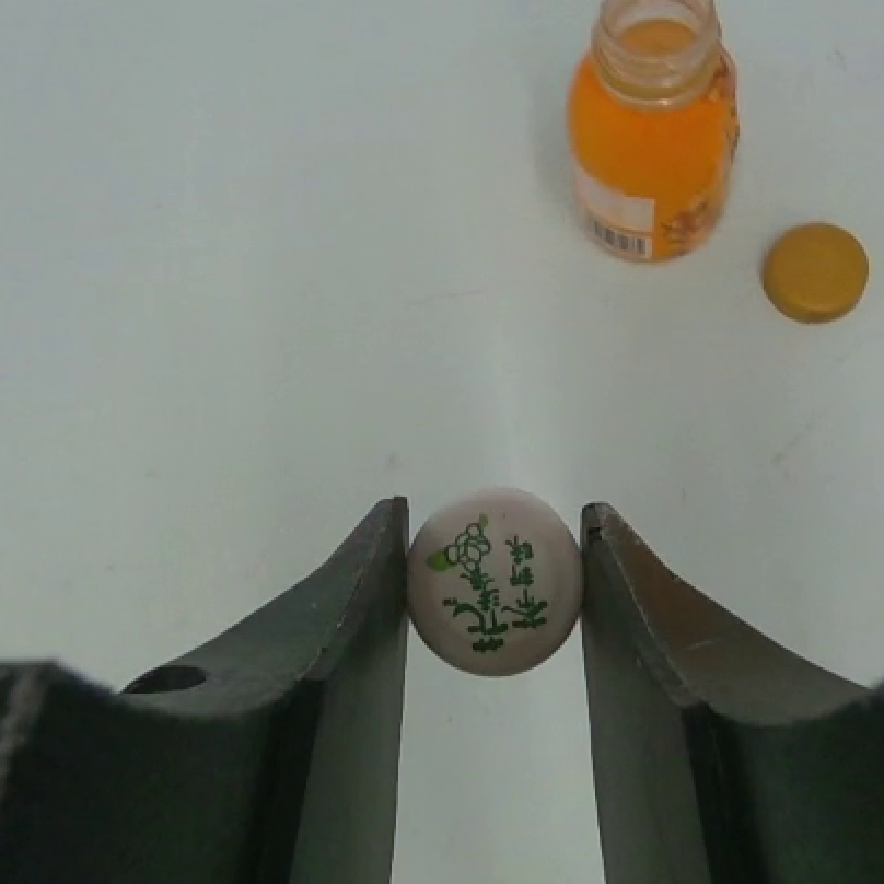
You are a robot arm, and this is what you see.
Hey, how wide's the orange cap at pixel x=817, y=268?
4.0 centimeters
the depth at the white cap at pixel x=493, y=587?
13.6 centimeters
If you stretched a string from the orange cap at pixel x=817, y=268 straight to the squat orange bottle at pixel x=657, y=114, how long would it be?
10.3 centimeters
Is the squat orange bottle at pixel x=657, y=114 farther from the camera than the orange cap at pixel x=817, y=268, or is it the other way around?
the orange cap
